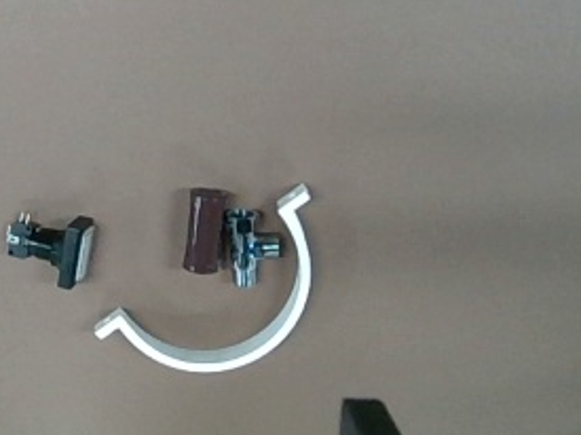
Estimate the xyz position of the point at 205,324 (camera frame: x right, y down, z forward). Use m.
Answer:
(-0.069, 0.085, 0.664)

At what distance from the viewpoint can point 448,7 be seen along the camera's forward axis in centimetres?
61.7

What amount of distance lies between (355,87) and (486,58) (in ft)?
0.323

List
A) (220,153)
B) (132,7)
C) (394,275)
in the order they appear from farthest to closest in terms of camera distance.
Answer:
(394,275) → (220,153) → (132,7)

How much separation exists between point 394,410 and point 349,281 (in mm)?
117

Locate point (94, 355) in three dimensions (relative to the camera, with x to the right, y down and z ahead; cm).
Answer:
(-16.0, 11.2, 65.9)

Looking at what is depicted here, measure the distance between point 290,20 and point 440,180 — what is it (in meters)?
0.169

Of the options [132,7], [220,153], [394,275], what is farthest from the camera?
[394,275]

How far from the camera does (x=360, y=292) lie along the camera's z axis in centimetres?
67.1

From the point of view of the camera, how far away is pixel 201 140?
62.1cm

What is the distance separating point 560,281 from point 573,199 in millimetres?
66

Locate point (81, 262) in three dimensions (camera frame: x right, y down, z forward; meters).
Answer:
(-0.160, 0.035, 0.616)

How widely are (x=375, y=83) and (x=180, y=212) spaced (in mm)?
177

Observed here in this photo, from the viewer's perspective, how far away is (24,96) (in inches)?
23.39

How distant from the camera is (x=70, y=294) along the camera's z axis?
2.109 ft

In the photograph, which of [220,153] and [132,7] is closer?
[132,7]

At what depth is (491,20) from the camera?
2.045ft

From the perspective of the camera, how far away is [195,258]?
0.626 meters

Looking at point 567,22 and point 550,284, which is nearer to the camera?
point 567,22

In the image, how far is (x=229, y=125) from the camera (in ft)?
2.036

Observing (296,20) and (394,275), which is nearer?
(296,20)

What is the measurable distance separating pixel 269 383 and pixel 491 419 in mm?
182

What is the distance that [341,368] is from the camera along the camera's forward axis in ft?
2.254
